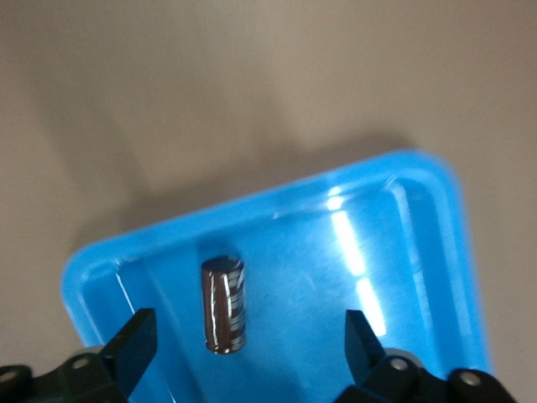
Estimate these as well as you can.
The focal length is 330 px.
The physical width of the electrolytic capacitor comes out to 1.1 in.
From the viewpoint of this photo, the electrolytic capacitor is 8.4 in away.
The longest measurement of the electrolytic capacitor is around 2.7 in.
